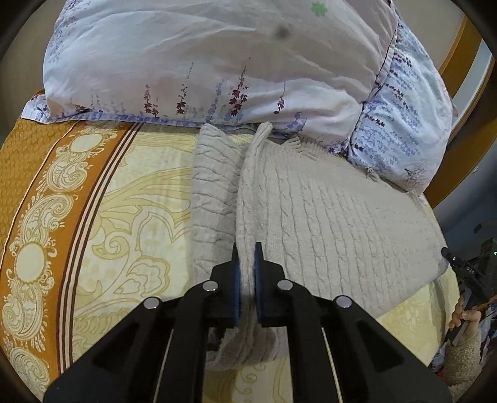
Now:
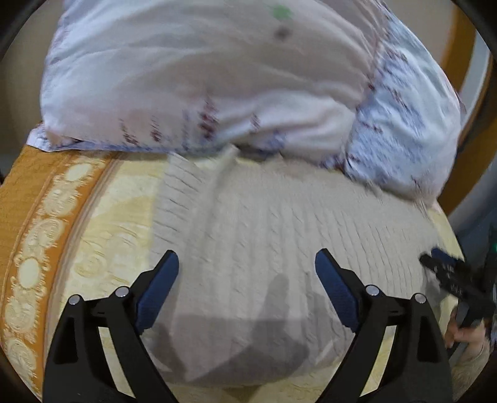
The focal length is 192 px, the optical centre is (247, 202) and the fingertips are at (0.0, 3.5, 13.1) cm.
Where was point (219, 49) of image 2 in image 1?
[262, 31]
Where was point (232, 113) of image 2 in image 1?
[261, 93]
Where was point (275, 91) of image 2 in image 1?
[301, 79]
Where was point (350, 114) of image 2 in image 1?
[358, 106]
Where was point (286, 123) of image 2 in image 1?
[307, 108]
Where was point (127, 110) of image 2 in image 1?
[156, 77]
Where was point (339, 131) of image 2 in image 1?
[349, 121]
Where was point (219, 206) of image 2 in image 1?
[261, 179]
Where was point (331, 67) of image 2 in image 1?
[349, 64]
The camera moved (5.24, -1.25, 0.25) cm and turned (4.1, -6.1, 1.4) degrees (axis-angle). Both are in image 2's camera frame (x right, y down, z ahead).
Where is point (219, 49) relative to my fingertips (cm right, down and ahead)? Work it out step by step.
Same point in image 1: (262, 31)
Lens distortion: too large to triangulate
Depth by eye ≈ 14.0 cm
Right of the camera ≈ -2.7 cm
Down from the camera ≈ -14.9 cm
Offset = (right, down, depth) - fingertips = (-2.7, -14.9, 14.0) - (0.0, 3.5, 13.1) = (-2.7, -18.4, 0.9) cm
Between the fingers? no
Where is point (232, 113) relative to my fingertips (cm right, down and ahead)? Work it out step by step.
Same point in image 1: (261, 93)
Lens distortion: too large to triangulate
Depth by eye ≈ 20.0 cm
Right of the camera ≈ -1.7 cm
Down from the camera ≈ -10.1 cm
Offset = (right, down, depth) - fingertips = (-1.7, -10.1, 20.0) - (0.0, 3.5, 13.1) = (-1.7, -13.6, 6.9) cm
Between the fingers? no
